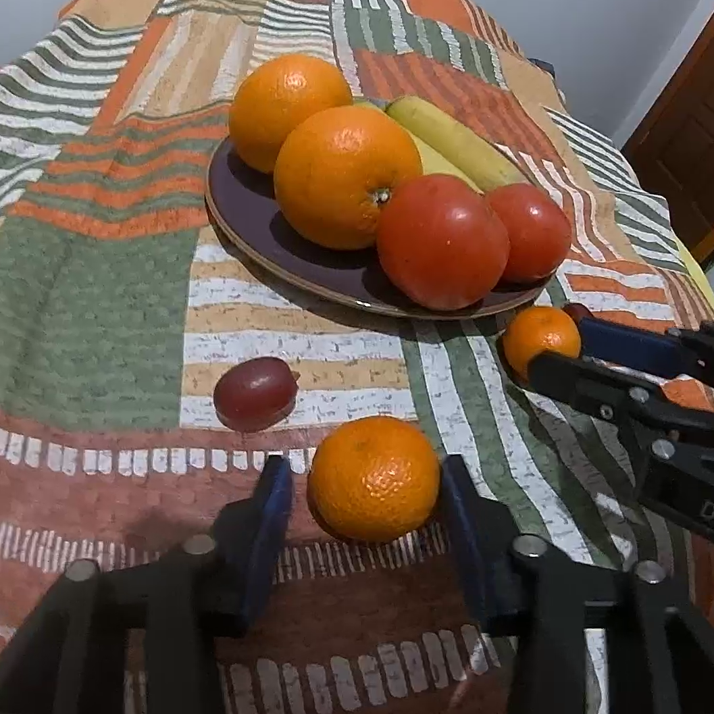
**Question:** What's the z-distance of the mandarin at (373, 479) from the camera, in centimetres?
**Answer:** around 10.5 centimetres

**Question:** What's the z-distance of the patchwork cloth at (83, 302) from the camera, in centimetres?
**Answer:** around 13.8 centimetres

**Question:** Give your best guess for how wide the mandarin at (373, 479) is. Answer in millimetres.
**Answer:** around 37 millimetres

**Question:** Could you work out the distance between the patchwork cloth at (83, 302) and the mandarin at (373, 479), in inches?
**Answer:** around 5.2 inches

